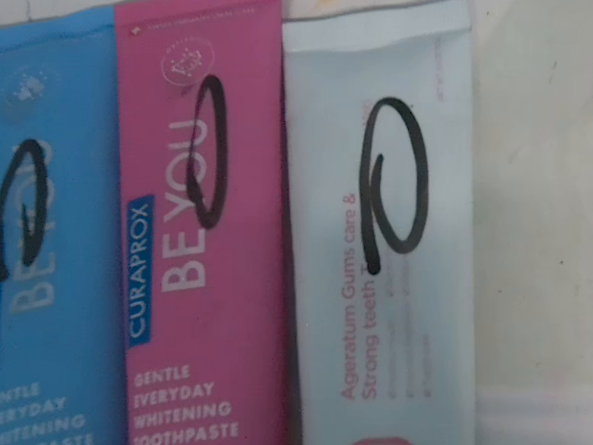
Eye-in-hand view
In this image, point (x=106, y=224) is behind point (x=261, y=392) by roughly 0.020 m.
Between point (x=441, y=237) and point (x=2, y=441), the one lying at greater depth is point (x=2, y=441).
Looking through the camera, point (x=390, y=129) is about 0.111 m away.
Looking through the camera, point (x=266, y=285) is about 0.117 m away.
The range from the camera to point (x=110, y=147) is 0.137 m.
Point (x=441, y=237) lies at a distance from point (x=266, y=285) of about 0.042 m.
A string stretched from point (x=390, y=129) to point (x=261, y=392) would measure 0.059 m.
